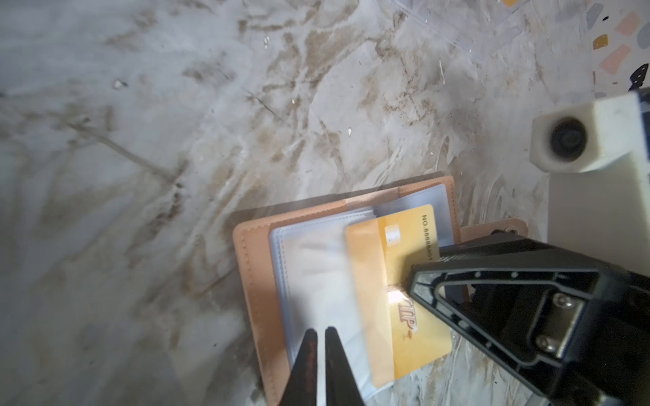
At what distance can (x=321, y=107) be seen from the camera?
0.124 m

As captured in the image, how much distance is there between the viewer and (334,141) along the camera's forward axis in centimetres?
12.8

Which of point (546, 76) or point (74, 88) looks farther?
point (546, 76)

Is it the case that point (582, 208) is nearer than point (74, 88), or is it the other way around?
point (74, 88)

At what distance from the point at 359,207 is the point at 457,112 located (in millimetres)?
137

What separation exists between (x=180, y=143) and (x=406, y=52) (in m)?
0.157

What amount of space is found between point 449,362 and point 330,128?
18.2cm

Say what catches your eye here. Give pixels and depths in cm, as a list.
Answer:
- gold credit card (415, 337): 12.8 cm
- pink card holder (256, 281): 9.9 cm

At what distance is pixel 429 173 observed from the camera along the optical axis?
0.554 feet

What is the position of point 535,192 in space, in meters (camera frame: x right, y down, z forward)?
(0.253, -0.021, 0.269)

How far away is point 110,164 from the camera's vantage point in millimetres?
80

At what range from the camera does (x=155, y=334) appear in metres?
0.084

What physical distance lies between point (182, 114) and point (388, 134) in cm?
11.6

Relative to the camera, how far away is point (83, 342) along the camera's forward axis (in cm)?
7.5

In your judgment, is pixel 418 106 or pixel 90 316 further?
pixel 418 106

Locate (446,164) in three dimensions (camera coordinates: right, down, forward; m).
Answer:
(0.099, -0.035, 0.181)

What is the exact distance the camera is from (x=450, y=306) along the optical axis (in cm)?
12.0

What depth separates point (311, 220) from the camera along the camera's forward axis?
110 mm
